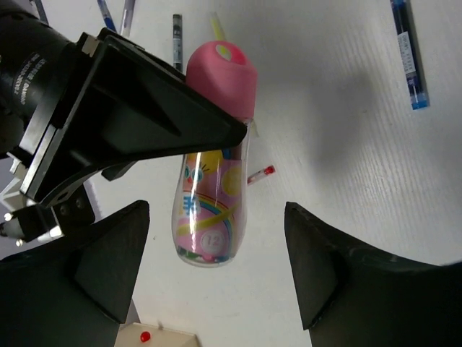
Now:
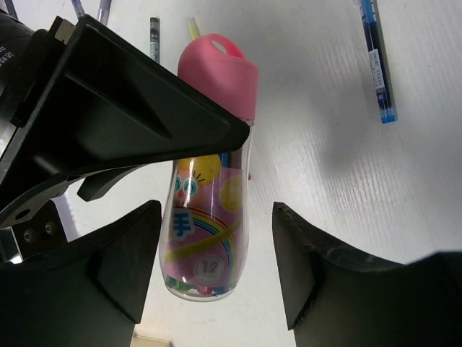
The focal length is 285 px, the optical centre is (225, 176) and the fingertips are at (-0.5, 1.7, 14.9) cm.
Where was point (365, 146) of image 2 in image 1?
[394, 134]
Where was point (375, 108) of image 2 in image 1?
[405, 94]
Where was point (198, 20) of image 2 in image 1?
[220, 14]
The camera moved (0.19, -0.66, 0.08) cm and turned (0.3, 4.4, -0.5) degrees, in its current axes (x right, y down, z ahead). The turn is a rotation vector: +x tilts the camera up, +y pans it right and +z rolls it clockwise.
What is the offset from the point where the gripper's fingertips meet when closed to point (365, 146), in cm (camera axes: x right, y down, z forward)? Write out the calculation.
Same point in image 1: (394, 134)
Lens distortion: small
With the camera's turn undone = (394, 134) rotated by (-0.3, -4.4, 0.5) degrees = (366, 139)
Disparity in y = 139 - 146 = -7 px, too small to triangulate
Depth ≈ 24.2 cm
Right of the camera = (x - centre x) * depth / focal length = (365 - 225) * 24.2 / 285 = 11.9 cm
Down from the camera = (y - centre y) * depth / focal length = (146 - 176) * 24.2 / 285 = -2.5 cm
Offset = (right, down, depth) - fingertips = (11.9, -2.5, 24.2) - (-0.5, 1.7, 14.9) = (12.4, -4.2, 9.3) cm
If I closed now, would that point be between the fingertips? no
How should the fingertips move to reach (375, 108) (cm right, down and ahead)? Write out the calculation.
Same point in image 1: (405, 94)
Lens distortion: small
With the camera's turn undone = (405, 94) rotated by (-0.3, -4.4, 0.5) degrees = (376, 101)
Disparity in y = 101 - 108 = -7 px, too small to triangulate
Depth ≈ 23.2 cm
Right of the camera ≈ 12.4 cm
Down from the camera ≈ -5.6 cm
Offset = (right, down, depth) - fingertips = (12.4, -5.6, 23.2) - (-0.5, 1.7, 14.9) = (12.9, -7.3, 8.3) cm
If I closed now, would that point be between the fingertips? no
